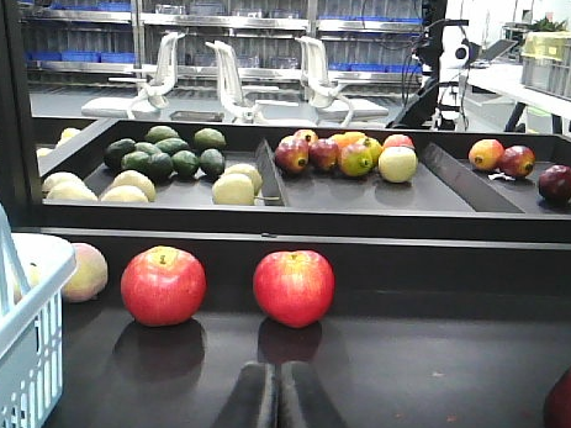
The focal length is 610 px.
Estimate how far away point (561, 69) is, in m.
2.238
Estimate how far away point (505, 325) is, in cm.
76.2
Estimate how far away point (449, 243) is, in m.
0.826
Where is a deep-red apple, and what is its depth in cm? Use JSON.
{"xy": [294, 280], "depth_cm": 70.4}
